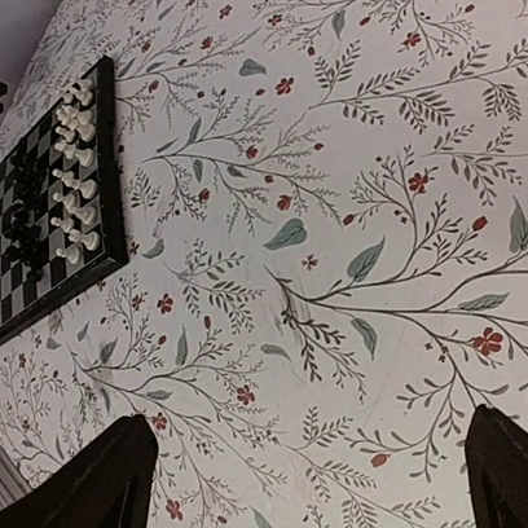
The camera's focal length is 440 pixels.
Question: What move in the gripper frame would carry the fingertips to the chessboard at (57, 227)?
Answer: left by 26.3 centimetres, then down by 10.6 centimetres, then forward by 31.9 centimetres

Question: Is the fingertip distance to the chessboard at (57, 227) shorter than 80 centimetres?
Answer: yes

